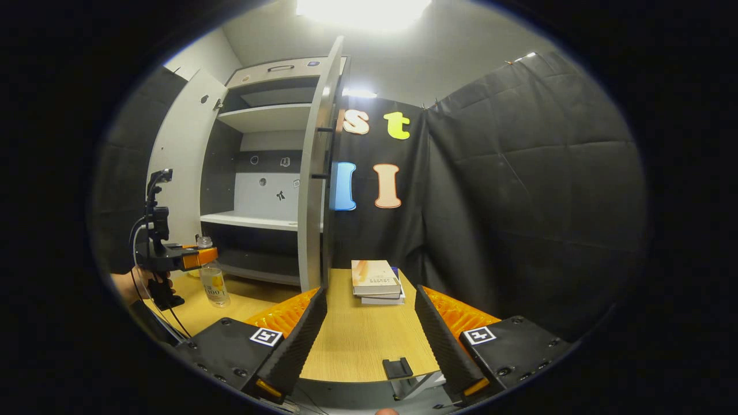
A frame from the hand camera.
Seen from the camera, the point at (285, 249) lies at a depth of 0.814 meters.
The camera sees the point at (263, 113) at a depth of 0.484 meters.
Looking through the camera, the point at (409, 261) is about 1.118 meters away.
